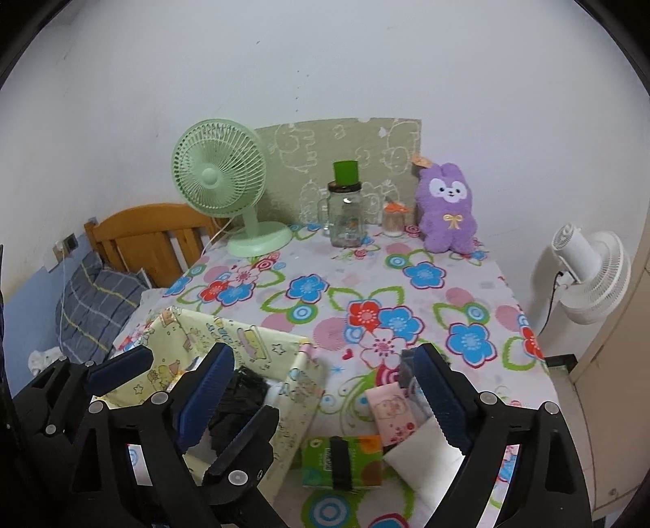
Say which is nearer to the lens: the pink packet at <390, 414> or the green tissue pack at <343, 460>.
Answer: The green tissue pack is the nearer one.
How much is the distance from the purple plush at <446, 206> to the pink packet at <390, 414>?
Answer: 430 millimetres
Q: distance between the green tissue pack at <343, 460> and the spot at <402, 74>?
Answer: approx 704 millimetres
